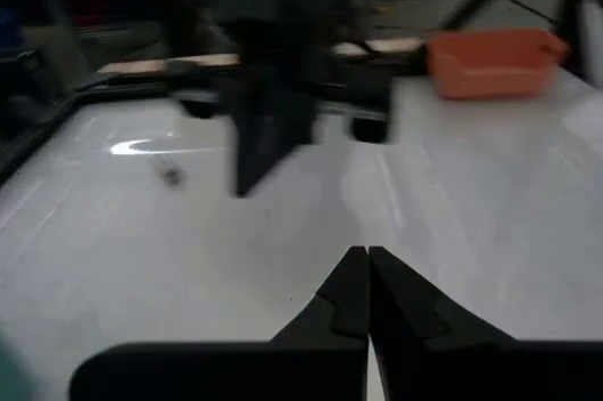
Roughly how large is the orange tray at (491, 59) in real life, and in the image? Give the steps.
Real span ≈ 16.5 cm
Edge pixels: (427, 67), (560, 60)
Apparent span = √((560 − 427)² + (67 − 60)²) = 133 px
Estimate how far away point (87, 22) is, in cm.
283.9
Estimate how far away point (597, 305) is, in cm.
25.2
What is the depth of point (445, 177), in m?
0.37
